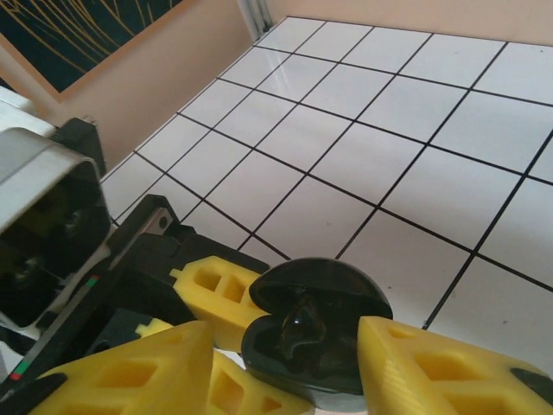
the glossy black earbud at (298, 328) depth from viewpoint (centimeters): 10.1
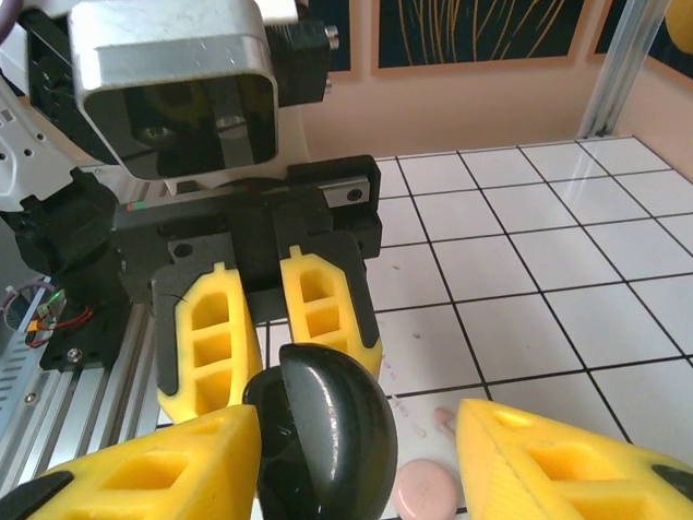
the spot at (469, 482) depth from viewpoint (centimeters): 8.4
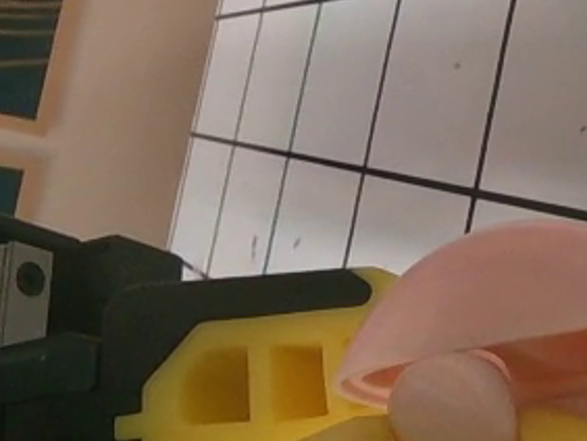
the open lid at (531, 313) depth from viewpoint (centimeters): 8.5
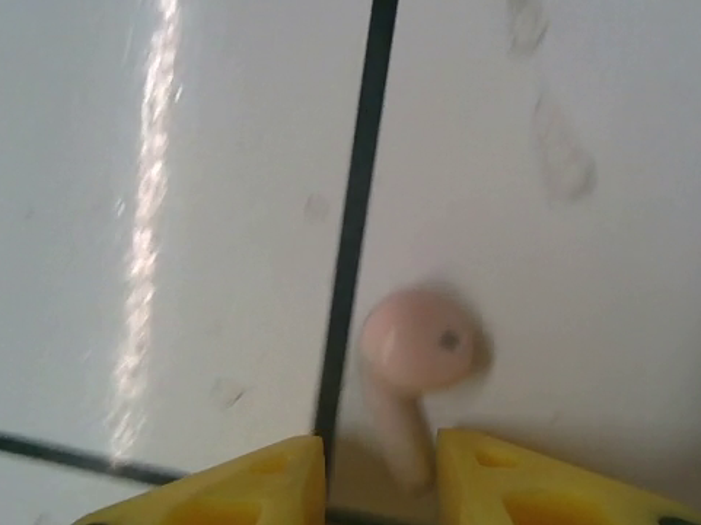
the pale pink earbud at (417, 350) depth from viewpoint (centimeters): 8.8
